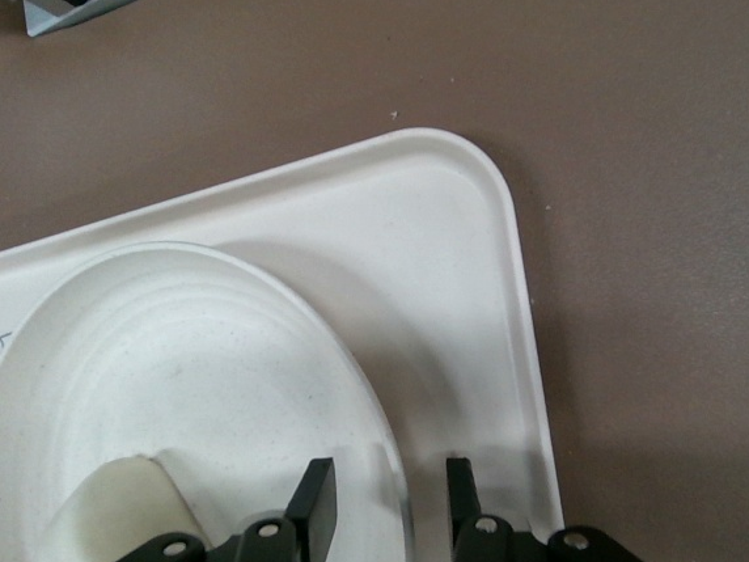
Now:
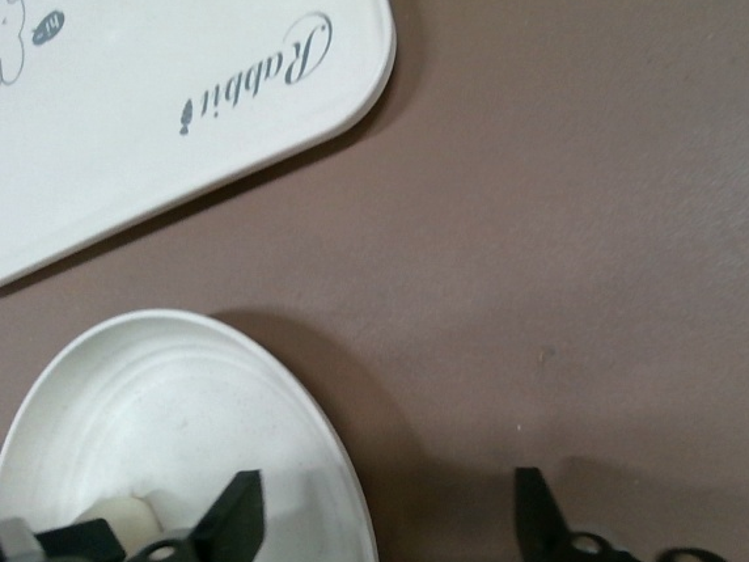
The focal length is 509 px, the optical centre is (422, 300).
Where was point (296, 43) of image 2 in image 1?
out of view
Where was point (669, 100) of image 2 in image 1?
out of view
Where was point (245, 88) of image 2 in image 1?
out of view
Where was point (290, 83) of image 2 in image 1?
out of view
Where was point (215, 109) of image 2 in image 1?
out of view
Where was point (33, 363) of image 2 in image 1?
out of view
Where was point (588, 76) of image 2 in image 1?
out of view
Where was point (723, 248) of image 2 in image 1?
out of view
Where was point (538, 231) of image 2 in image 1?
out of view
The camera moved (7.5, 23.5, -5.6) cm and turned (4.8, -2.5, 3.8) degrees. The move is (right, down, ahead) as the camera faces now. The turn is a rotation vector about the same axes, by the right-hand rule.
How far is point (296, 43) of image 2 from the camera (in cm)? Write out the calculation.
In image 1: out of view, so can't triangulate
Depth: about 21.3 cm
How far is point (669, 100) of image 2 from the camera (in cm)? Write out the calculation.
In image 1: out of view, so can't triangulate
Depth: about 15.8 cm
